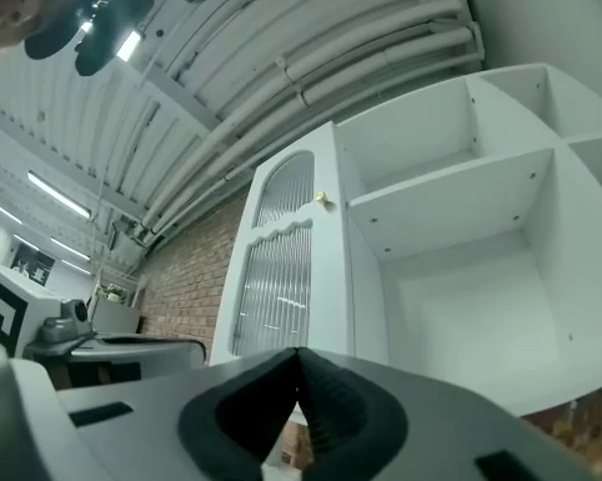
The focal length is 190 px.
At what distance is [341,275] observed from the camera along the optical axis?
245mm

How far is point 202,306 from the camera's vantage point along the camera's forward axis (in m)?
0.98

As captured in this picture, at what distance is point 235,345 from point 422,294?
1.352 ft

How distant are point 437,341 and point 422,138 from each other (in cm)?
53.3

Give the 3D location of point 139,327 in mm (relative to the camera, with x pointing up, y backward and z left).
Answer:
(-939, -1585, 1823)

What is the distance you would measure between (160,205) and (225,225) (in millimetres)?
952

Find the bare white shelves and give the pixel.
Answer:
(486, 223)

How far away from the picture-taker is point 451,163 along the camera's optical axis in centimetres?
47.3

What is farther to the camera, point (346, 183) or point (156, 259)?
point (156, 259)

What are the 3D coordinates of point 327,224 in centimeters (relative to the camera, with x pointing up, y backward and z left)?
(2.7, -30.6, -4.4)

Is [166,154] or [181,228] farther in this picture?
[181,228]

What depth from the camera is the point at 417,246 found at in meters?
0.40

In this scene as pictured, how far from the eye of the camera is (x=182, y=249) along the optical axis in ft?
5.44

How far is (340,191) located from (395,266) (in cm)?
25.1

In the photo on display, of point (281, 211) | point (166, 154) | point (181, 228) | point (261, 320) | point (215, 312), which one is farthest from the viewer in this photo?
point (181, 228)

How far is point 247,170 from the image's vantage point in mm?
1352

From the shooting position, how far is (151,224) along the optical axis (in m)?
1.94

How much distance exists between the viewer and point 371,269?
1.201ft
